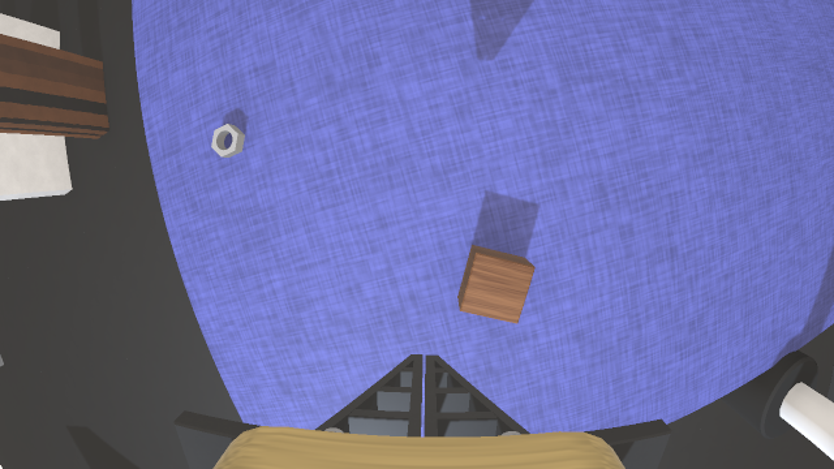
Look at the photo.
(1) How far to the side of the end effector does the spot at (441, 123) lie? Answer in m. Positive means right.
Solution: 0.009
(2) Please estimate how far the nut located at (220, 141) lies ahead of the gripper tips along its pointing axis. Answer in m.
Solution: 0.116
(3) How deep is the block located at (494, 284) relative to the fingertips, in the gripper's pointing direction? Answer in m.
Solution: 0.086
